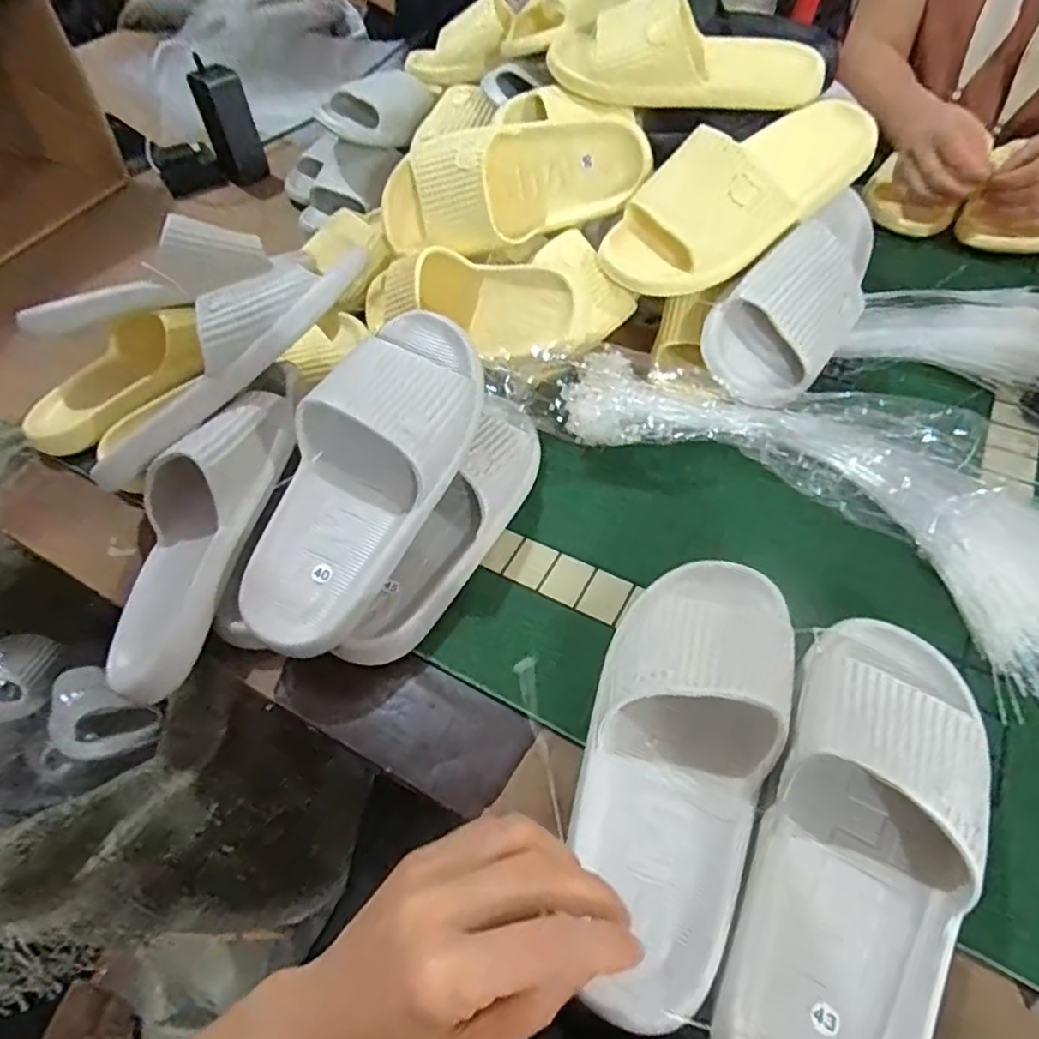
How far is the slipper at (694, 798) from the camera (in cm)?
37.1
